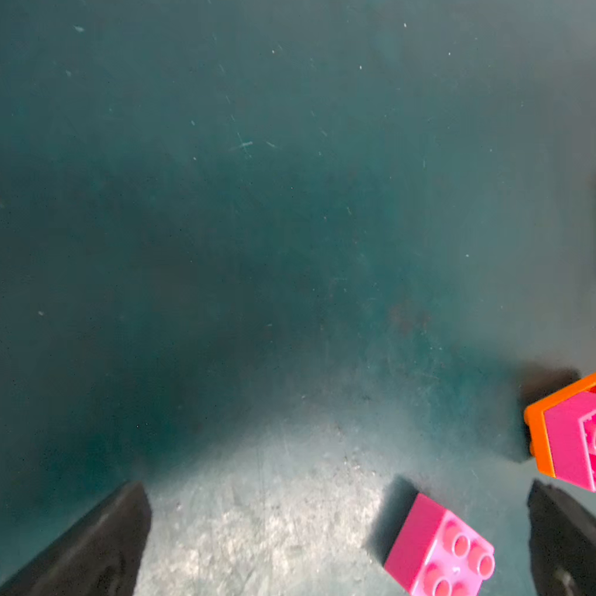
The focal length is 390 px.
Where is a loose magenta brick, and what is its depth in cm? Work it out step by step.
Location: (439, 560)
Endpoints: (399, 532), (480, 588)
Size in the image = √((480 − 399)² + (588 − 532)²) = 98 px
Real size ≈ 3.7 cm
Depth = focal length × real size ÷ size in the image = 390 × 3.7 ÷ 98 = 14.7 cm
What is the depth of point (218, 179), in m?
0.138
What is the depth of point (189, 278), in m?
0.131
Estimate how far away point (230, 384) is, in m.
0.135
